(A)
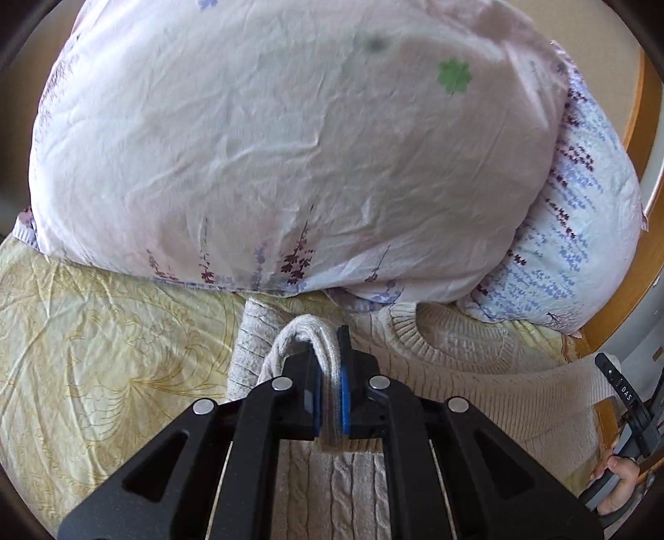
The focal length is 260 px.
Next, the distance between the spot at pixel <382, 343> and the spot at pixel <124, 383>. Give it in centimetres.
21.3
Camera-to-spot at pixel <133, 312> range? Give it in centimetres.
15.8
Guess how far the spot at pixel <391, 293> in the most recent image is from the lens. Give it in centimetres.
22.4
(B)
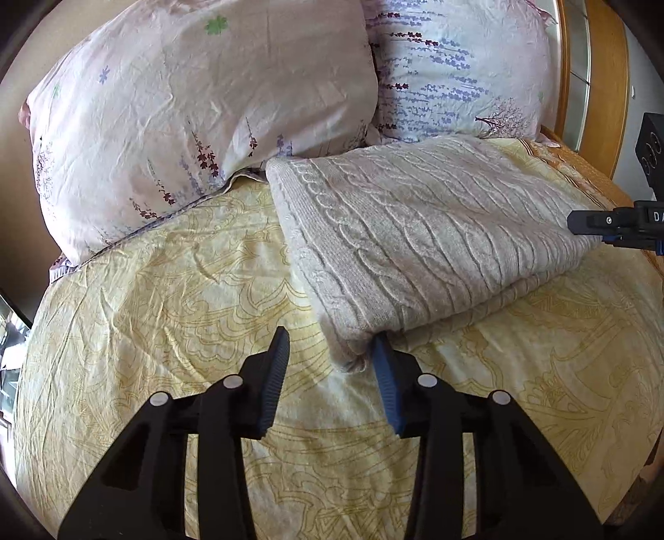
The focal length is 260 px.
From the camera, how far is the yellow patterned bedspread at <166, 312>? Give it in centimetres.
17.8
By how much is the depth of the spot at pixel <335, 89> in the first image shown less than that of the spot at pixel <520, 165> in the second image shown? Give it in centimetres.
19.9
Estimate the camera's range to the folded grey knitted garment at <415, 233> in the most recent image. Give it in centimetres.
13.3
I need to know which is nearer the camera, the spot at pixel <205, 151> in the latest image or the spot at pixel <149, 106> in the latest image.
spot at pixel <149, 106> in the latest image
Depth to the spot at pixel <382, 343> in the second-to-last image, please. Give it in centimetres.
21.9
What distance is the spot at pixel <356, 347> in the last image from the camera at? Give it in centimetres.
11.4
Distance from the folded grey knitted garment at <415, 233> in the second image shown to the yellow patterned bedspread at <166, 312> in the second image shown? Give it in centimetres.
19.6
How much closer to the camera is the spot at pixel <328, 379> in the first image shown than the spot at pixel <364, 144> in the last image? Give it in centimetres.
24.9
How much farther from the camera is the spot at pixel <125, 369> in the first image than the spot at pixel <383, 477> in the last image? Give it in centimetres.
3.7
